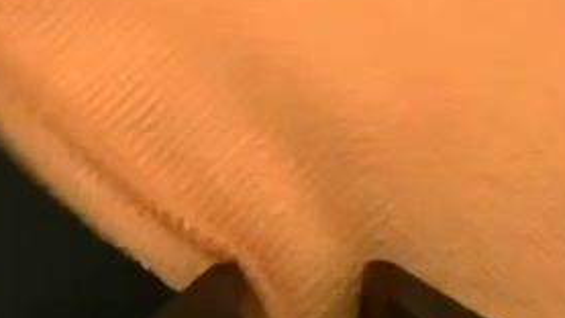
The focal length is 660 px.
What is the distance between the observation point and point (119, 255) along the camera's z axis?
0.106 meters

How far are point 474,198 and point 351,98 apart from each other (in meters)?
0.025

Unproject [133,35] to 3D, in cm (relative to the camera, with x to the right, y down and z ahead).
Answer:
(-2.4, -2.0, 10.7)

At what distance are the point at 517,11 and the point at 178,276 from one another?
72 mm

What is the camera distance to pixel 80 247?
0.350 feet

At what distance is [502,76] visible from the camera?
0.369 ft

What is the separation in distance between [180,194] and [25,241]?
29 millimetres

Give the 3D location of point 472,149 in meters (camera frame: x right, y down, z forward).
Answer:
(0.030, -0.001, 0.109)

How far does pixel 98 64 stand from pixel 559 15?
7.7 centimetres

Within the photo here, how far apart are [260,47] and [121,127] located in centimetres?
2.6

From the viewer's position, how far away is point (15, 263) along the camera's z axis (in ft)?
0.354

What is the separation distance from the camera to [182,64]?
106 millimetres

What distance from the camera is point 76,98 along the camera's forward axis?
10.4cm

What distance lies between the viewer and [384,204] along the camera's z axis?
0.347ft

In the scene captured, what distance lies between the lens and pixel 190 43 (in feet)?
0.352

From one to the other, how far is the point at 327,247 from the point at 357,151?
1.6 cm

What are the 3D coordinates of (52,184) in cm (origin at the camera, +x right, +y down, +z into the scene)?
(-3.8, 0.4, 10.6)

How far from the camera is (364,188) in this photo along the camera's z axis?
4.16 inches
